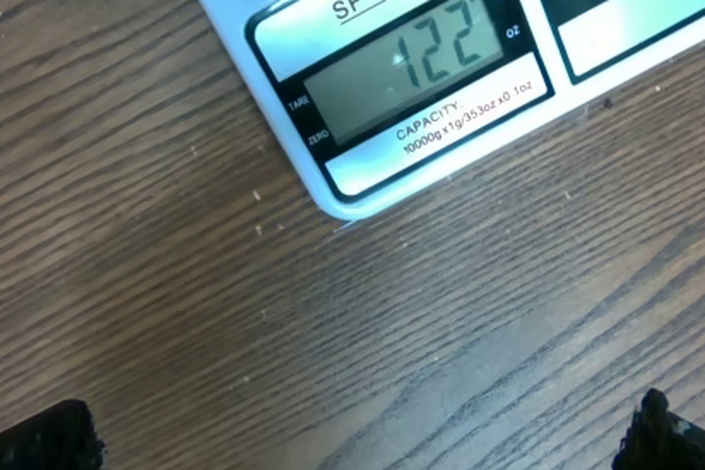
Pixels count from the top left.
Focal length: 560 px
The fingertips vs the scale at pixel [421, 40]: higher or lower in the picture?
Lower.
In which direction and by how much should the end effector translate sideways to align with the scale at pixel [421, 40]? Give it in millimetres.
14 mm to the right.
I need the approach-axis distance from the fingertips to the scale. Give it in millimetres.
84 mm.
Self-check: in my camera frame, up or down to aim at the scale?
Up.
